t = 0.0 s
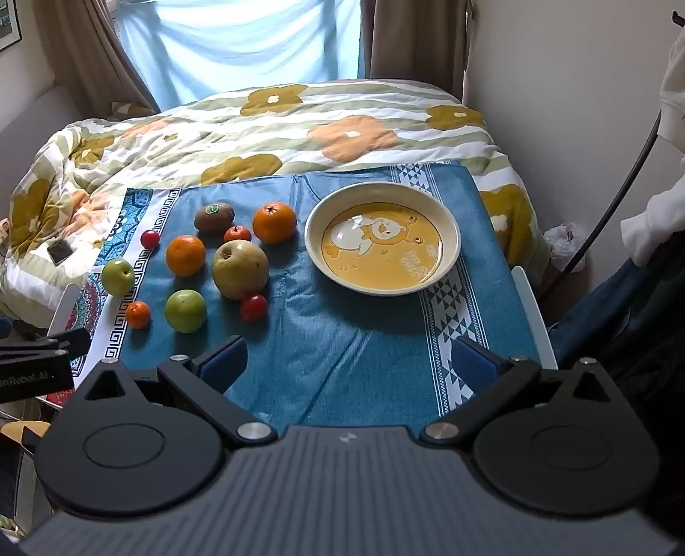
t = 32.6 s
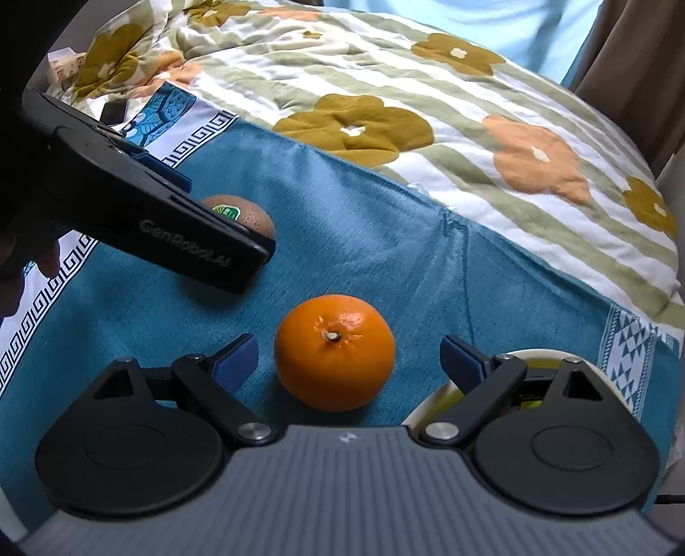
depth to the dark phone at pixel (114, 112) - 62 cm
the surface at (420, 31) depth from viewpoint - 85 cm
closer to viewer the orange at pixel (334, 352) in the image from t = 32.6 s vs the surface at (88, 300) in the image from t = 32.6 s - The orange at pixel (334, 352) in the image from t = 32.6 s
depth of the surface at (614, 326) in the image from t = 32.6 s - 20 cm
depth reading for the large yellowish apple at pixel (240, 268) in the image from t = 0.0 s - 36 cm
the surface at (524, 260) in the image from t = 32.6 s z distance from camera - 23 cm
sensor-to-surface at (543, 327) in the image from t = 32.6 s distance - 20 cm
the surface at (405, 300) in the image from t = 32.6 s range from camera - 21 cm
